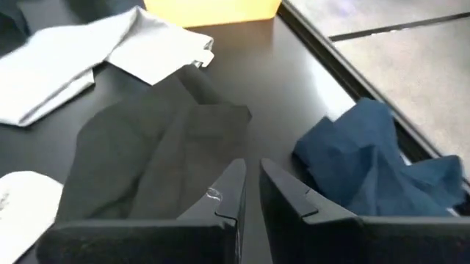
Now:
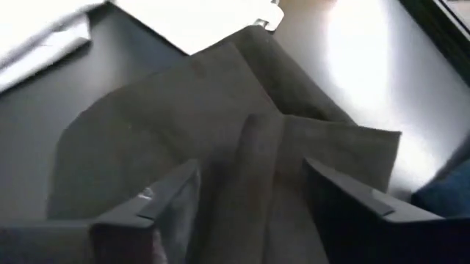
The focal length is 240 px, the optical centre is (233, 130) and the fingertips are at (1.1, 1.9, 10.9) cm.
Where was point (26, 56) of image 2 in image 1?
[60, 93]
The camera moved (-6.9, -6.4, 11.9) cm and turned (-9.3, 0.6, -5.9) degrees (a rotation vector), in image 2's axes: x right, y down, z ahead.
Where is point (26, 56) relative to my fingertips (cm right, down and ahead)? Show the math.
Match in image 1: (60, 93)
Lens distortion: small
Without the rotation = (60, 93) rotated by (9.3, -0.6, 5.9) degrees = (55, 32)
Disparity in x = 55 − 26 = 29 px
Pixels from centre = 55 − 233 = -178 px
Depth = (focal length × move right − pixels from centre × move ahead) / disparity = (240 × (-6.9) − (-178) × 11.9) / 29 = (-1656 − (-2118.2)) / 29 = 462.2 / 29 = 15.9 cm
Right of the camera ≈ -14.0 cm
Down from the camera ≈ -5.0 cm
Offset = (right, down, depth) − fingertips = (-14.0, -5.0, 15.9) − (1.1, 1.9, 10.9) = (-15.1, -6.9, 5.0) cm
Between the fingers? no
